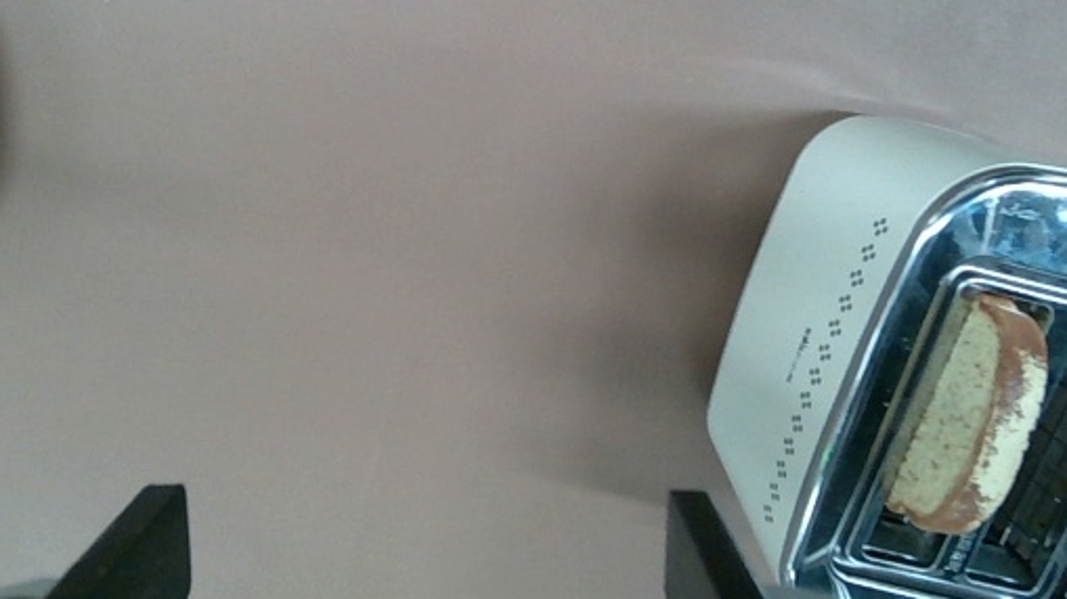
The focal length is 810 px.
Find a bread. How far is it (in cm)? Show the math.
Location: (975, 409)
Edges: (934, 531), (1012, 303)
Apparent span = √((1012 - 934)² + (531 - 303)²) = 241 px
True span ≈ 10.1 cm
Distance = focal length · true span / apparent span = 810 · 10.1 / 241 = 33.9 cm
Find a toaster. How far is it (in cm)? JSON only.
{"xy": [900, 218], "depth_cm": 35.9}
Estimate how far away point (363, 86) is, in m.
0.504
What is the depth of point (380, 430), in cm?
56.3
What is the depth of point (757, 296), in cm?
49.1
